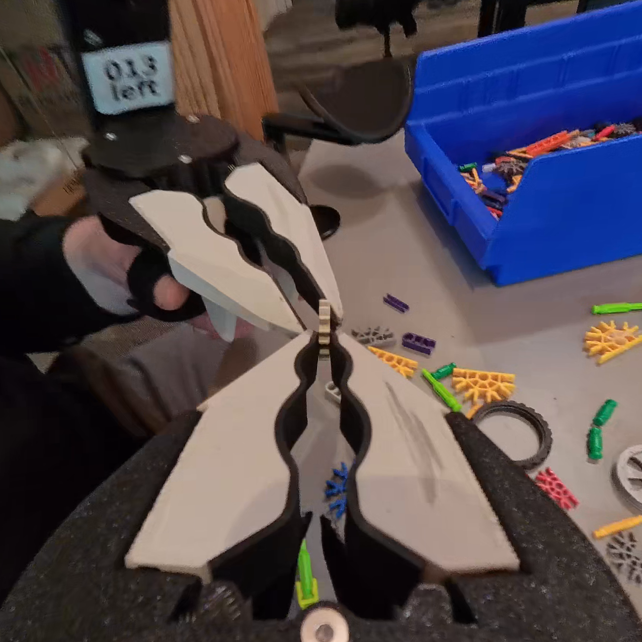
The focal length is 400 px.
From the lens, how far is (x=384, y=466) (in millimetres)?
77

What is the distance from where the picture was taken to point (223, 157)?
21.3cm

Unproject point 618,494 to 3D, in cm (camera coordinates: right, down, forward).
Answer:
(15.4, 9.1, 19.2)

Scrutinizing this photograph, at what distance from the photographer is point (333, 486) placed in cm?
21.6

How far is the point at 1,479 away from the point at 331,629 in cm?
25.9

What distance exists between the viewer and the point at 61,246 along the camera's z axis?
12.34 inches

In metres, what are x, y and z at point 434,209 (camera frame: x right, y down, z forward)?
(0.110, -0.101, 0.402)

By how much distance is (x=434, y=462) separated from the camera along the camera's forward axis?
0.078 metres

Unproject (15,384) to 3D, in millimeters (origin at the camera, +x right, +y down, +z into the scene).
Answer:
(-231, 51, 304)

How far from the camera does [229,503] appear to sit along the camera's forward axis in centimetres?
6.9

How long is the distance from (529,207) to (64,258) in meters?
0.326

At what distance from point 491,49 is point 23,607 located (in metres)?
0.472

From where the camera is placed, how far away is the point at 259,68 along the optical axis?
27.67 inches

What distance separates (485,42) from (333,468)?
15.07 inches

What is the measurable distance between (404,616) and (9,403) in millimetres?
321

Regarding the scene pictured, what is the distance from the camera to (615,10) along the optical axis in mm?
381

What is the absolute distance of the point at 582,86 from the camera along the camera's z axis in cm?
41.3

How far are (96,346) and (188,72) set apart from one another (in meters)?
0.562
